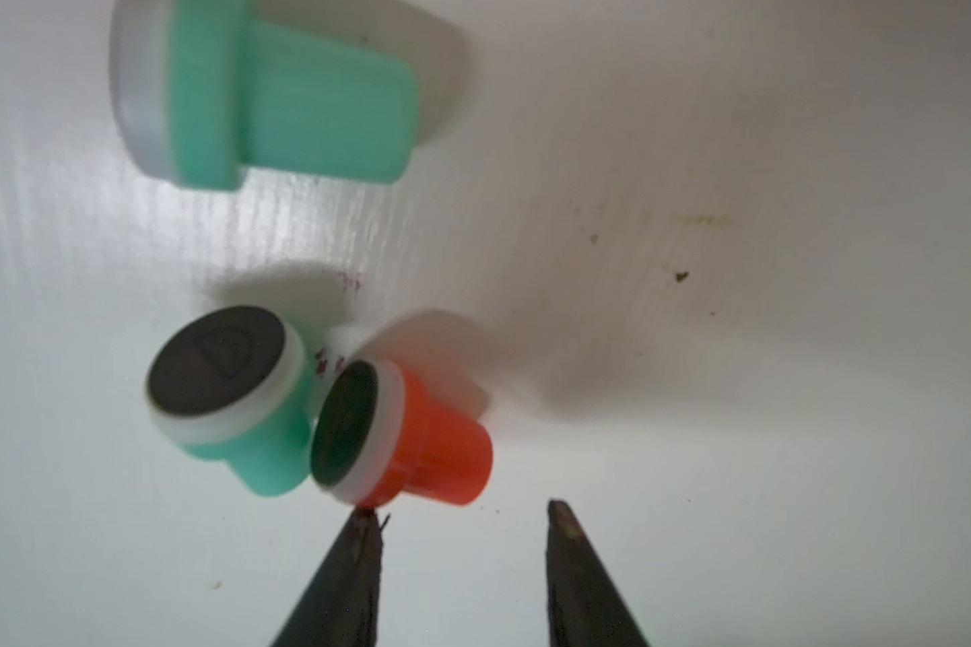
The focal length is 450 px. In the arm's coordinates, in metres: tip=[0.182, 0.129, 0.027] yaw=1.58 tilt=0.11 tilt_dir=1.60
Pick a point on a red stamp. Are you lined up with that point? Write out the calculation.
Red stamp: pixel (421, 440)
Where the gripper would land: (460, 499)
Gap right in the image: about -0.009 m
Gap up in the image: about 0.019 m
Image right, in the arm's axes = (cos(yaw), sin(yaw)) = (cos(1.58), sin(1.58)) = (-0.009, 1.000)
Image up, in the arm's axes = (-sin(yaw), cos(yaw)) = (-1.000, -0.009)
Move = gap right * image right + gap up * image up = -0.009 * (-0.009, 1.000) + 0.019 * (-1.000, -0.009) = (-0.019, -0.009) m
Target = tip + move = (0.182, 0.129) + (-0.019, -0.009) = (0.163, 0.120) m
Distance to move = sqrt((-0.019)^2 + (-0.009)^2) = 0.021 m
Lined up (within 0.02 m)? 0.021 >= 0.02, so no
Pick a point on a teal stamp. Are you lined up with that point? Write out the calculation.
Teal stamp: pixel (231, 397)
Where the gripper would land: (460, 499)
Gap right in the image: about -0.040 m
Gap up in the image: about 0.036 m
Image right, in the arm's axes = (cos(yaw), sin(yaw)) = (cos(1.58), sin(1.58)) = (-0.009, 1.000)
Image up, in the arm's axes = (-sin(yaw), cos(yaw)) = (-1.000, -0.009)
Move = gap right * image right + gap up * image up = -0.040 * (-0.009, 1.000) + 0.036 * (-1.000, -0.009) = (-0.036, -0.040) m
Target = tip + move = (0.182, 0.129) + (-0.036, -0.040) = (0.146, 0.089) m
Distance to move = sqrt((-0.036)^2 + (-0.040)^2) = 0.054 m
Lined up (within 0.02 m)? 0.054 >= 0.02, so no
